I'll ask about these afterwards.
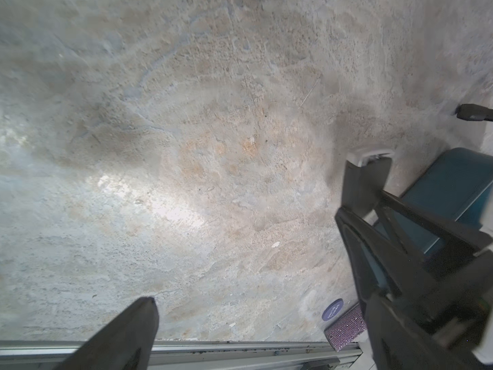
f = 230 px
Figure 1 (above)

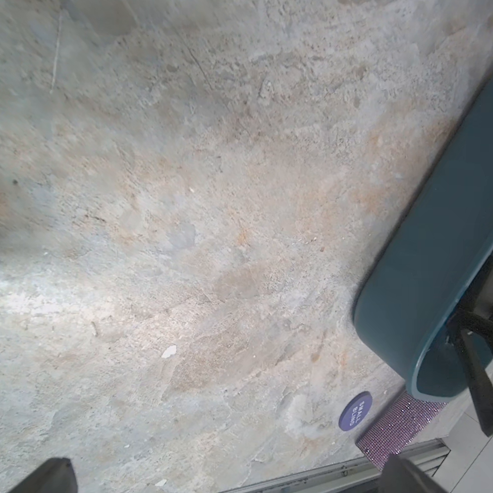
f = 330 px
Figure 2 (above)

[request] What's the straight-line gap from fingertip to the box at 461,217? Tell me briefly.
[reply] Distance from the fingertips to the box at 461,217: 20.8 cm.
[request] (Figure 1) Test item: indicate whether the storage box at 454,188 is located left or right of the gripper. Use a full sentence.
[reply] Compared with the jaws, the storage box at 454,188 is off to the right.
